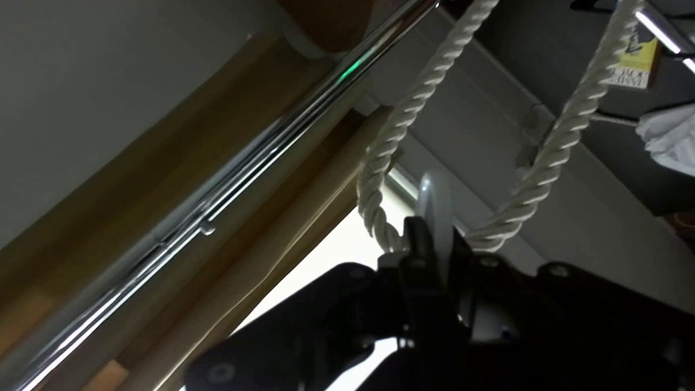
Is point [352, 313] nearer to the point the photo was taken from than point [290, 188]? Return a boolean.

true

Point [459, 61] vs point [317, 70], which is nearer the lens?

point [317, 70]

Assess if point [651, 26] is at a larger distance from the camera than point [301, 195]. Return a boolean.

false

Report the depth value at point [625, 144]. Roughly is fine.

approx. 114 cm

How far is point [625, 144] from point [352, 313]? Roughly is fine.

approx. 129 cm

